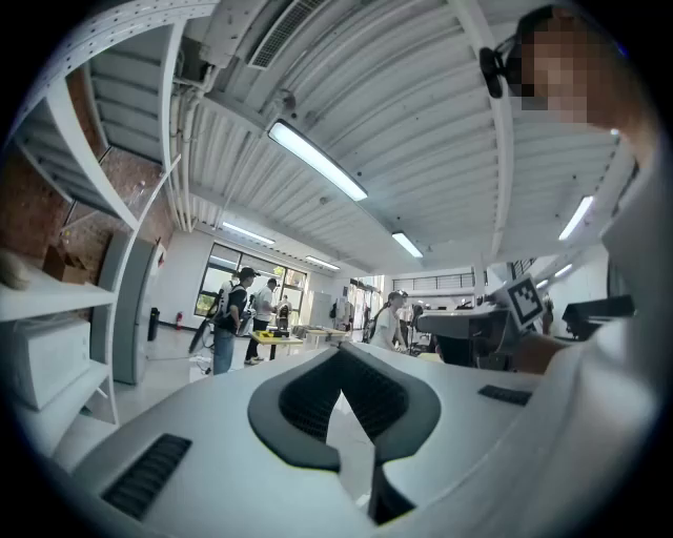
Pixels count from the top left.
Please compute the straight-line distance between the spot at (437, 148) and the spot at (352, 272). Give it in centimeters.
397.2 centimeters
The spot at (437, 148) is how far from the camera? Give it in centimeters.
125.3 centimeters
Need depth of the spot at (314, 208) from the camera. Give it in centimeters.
262.8 centimeters
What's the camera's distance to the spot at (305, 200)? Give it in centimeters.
243.7 centimeters
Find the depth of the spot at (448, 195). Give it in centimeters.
184.2 centimeters
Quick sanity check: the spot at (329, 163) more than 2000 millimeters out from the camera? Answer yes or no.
No
